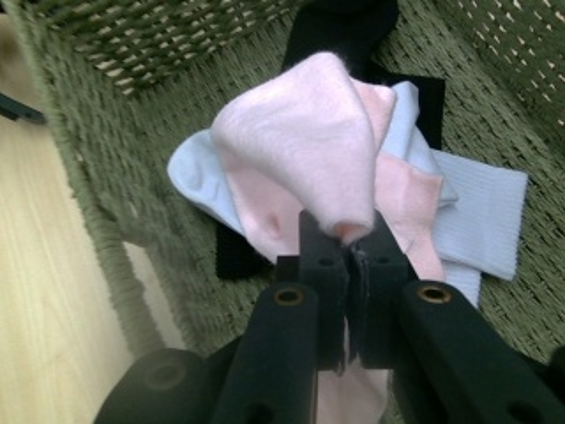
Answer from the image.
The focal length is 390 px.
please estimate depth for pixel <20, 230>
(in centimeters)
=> approximately 30.6 cm
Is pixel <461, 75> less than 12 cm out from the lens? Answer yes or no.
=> no
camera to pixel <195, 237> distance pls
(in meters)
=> approximately 0.270 m
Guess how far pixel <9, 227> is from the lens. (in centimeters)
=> approximately 30.9 cm
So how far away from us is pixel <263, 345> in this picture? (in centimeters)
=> approximately 6.0 cm
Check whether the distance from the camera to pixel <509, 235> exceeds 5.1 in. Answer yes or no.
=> yes
